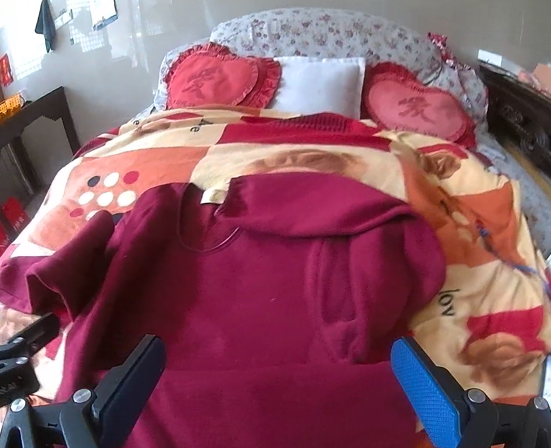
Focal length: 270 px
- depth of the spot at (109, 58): 1.128m
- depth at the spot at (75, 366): 0.169m
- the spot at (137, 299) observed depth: 0.260m
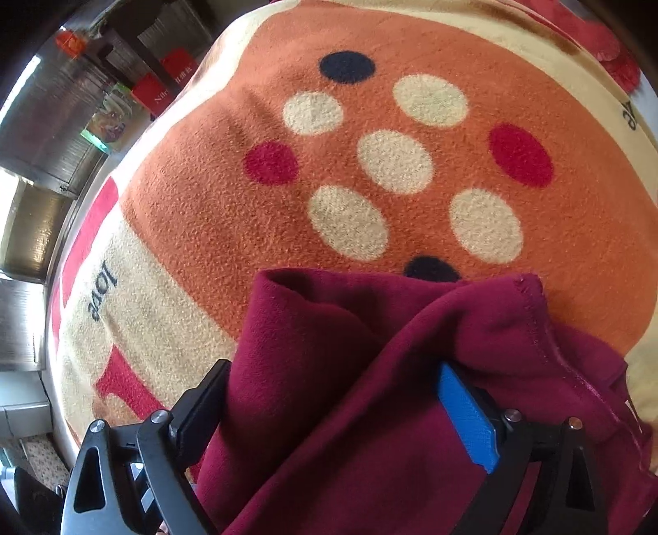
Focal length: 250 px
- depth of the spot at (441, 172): 0.095m
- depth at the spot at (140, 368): 0.128m
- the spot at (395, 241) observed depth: 0.107m
